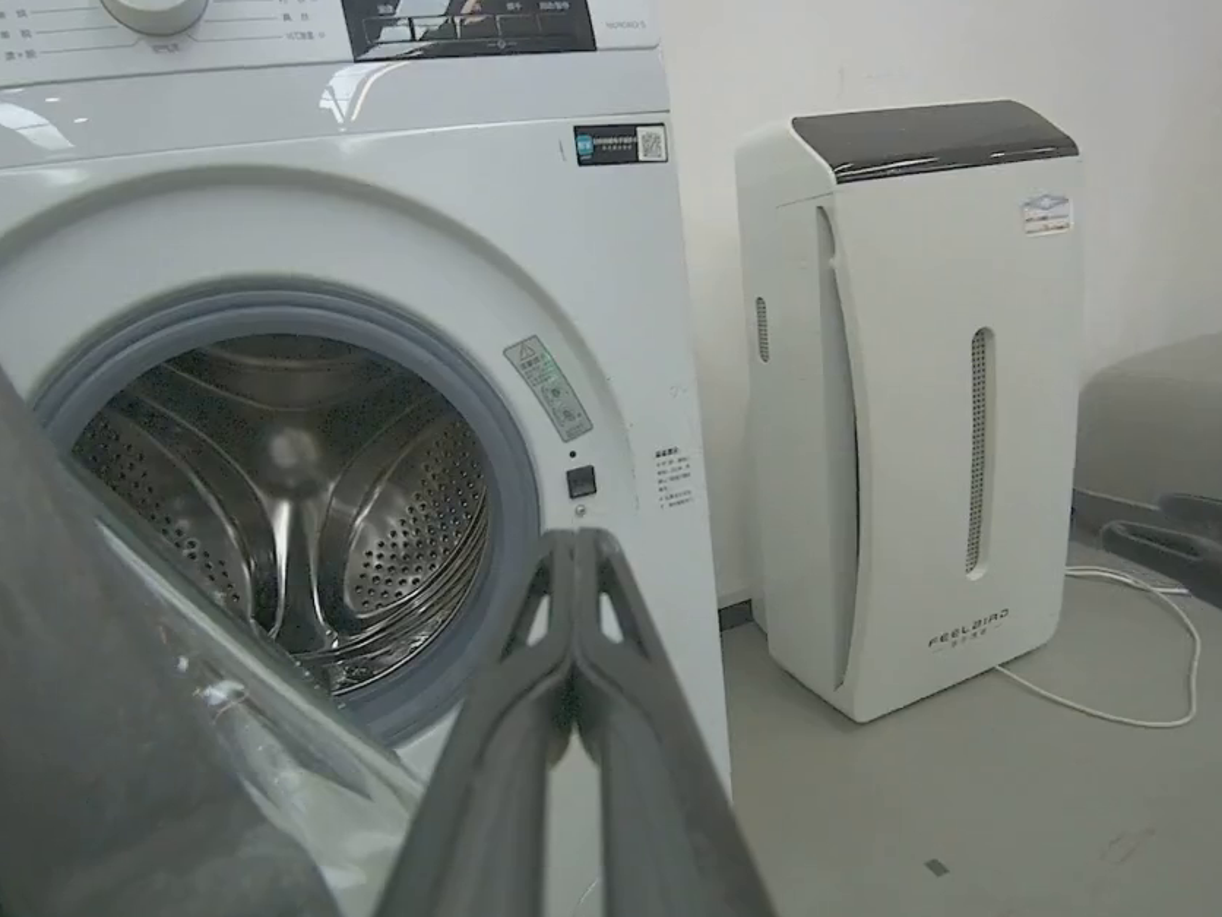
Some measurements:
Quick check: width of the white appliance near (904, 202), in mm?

413 mm

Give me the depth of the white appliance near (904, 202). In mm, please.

747 mm

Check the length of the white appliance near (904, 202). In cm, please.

73.4 cm

